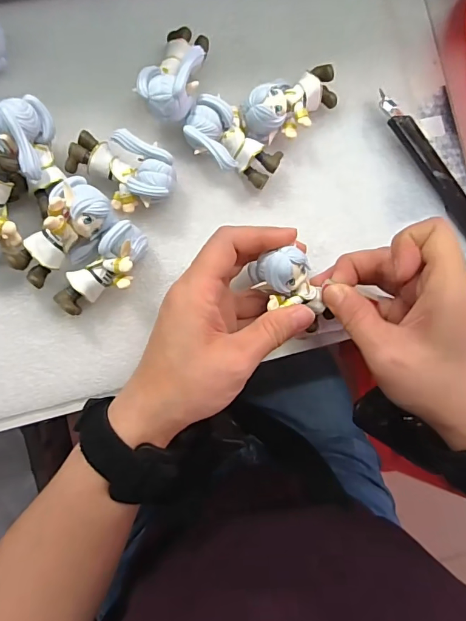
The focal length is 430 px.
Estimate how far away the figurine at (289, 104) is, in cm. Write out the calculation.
Endpoints: (241, 124), (335, 93)
Physical size: about 6.3 cm
Size in the image = sqrt((335 - 241)^2 + (124 - 93)^2) = 99 px
Distance from the camera = focal length * physical size / size in the image = 430 * 6.3 / 99 = 27.4 cm
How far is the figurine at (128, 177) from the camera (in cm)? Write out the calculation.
Endpoints: (65, 170), (175, 171)
Physical size: about 6.6 cm
Size in the image = sqrt((175 - 65)^2 + (171 - 170)^2) = 110 px
Distance from the camera = focal length * physical size / size in the image = 430 * 6.6 / 110 = 25.8 cm
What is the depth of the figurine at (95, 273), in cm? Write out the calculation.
Endpoints: (143, 234), (66, 312)
Physical size: about 6.5 cm
Size in the image = sqrt((143 - 66)^2 + (312 - 234)^2) = 110 px
Distance from the camera = focal length * physical size / size in the image = 430 * 6.5 / 110 = 25.4 cm
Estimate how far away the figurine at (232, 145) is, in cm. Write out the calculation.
Endpoints: (189, 113), (275, 170)
Physical size: about 6.5 cm
Size in the image = sqrt((275 - 189)^2 + (170 - 113)^2) = 103 px
Distance from the camera = focal length * physical size / size in the image = 430 * 6.5 / 103 = 27.1 cm
